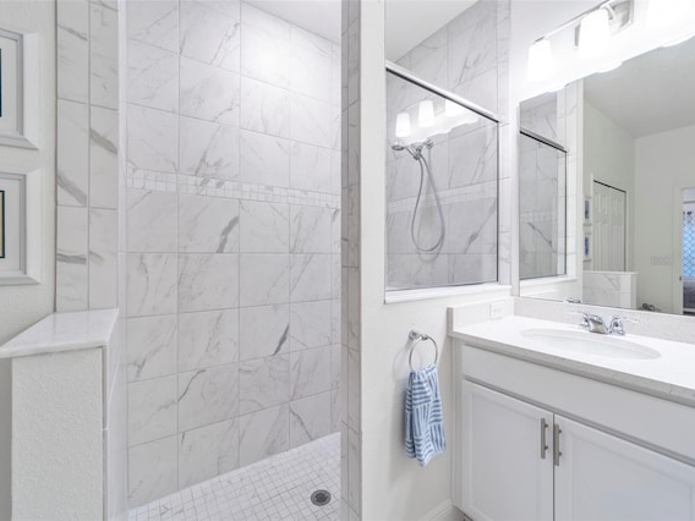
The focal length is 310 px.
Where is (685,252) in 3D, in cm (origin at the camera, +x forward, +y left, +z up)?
(132, -139, 3)

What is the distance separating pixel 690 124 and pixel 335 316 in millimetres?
2011

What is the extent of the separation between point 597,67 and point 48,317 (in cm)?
246

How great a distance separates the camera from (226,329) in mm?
1814

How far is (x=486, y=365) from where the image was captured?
1369 mm

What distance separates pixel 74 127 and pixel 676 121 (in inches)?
87.9

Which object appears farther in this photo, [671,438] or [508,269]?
[508,269]

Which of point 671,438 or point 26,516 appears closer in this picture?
point 26,516

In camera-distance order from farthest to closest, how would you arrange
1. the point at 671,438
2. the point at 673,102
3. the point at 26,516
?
the point at 673,102 → the point at 671,438 → the point at 26,516

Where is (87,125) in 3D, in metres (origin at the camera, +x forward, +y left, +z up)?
(0.94, 0.81, 0.42)

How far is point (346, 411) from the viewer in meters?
1.26

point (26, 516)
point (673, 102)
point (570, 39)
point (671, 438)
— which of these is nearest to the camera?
point (26, 516)

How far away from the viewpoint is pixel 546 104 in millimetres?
1731

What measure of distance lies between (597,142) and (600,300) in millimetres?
778

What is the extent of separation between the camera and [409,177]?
6.77ft

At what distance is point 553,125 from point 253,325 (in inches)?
81.5

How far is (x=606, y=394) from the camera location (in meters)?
1.04

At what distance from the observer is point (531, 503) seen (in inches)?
48.7

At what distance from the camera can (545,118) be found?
1747mm

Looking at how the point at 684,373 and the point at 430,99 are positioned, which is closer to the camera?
the point at 684,373

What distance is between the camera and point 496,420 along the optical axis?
4.40 feet

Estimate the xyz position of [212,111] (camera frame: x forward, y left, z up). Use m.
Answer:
(1.77, 0.79, 0.86)

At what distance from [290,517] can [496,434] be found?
1078 millimetres
